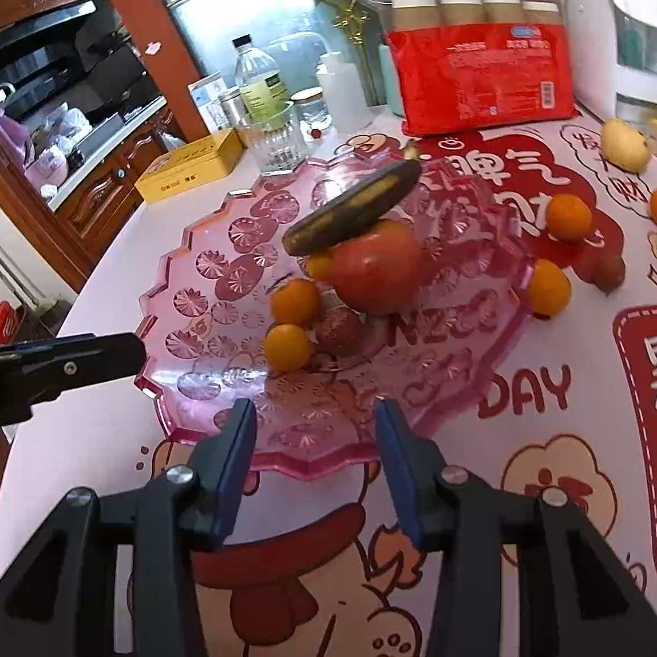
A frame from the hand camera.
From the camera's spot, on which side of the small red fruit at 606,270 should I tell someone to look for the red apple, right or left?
Left

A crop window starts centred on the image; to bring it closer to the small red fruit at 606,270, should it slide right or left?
Right

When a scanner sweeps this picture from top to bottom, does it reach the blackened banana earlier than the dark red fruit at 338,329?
Yes

